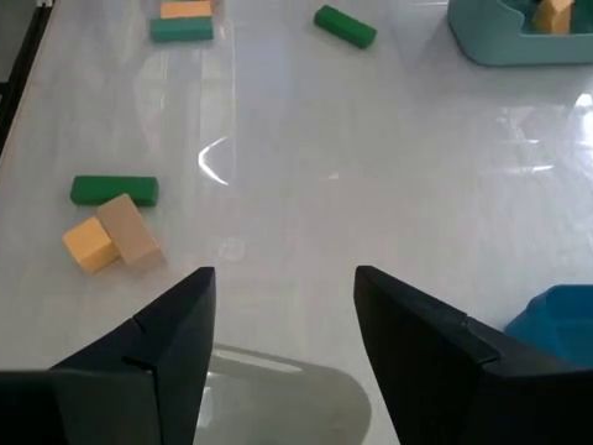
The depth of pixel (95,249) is 11.7 in.
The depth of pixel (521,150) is 16.9 in.
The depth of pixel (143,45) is 17.9 in.
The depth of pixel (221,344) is 12.0 in.
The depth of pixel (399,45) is 19.3 in.
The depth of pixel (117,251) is 12.4 in.
